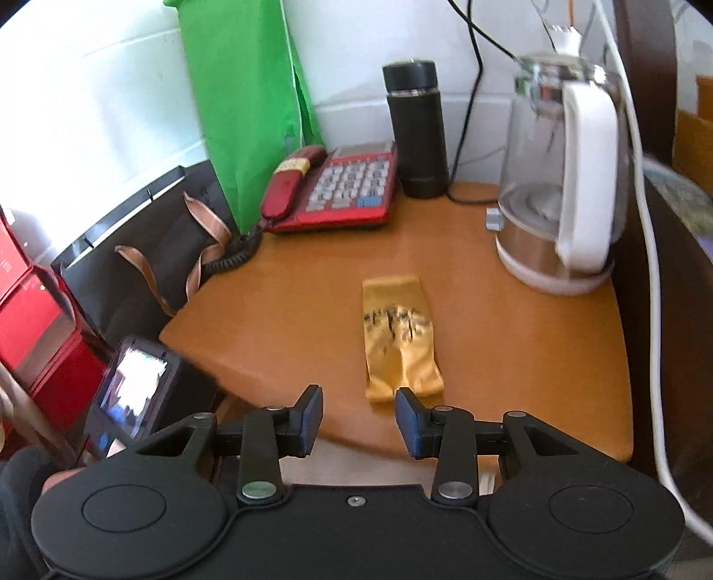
**Question:** Of the two, the red telephone at (338, 192) and the dark paper bag at (147, 241), which is closest to the camera?
**Answer:** the dark paper bag

**Question:** What distance is there between the dark paper bag at (147, 241) and the wooden tabletop at (284, 312)?
**Answer:** 19.1 cm

**Question:** Farther one, pixel (243, 258) or the wooden tabletop at (284, 312)?
**Answer:** pixel (243, 258)

**Question:** Determine the distance from pixel (434, 397) to the gold tea packet at (399, 339).
**Answer:** 5.0 cm

**Question:** Check which of the gold tea packet at (399, 339) and the black flask at (416, 129) is farther from the camera.
**Answer:** the black flask

**Question:** I need to know: is pixel (304, 246) over 90 cm from the camera?
**Answer:** no

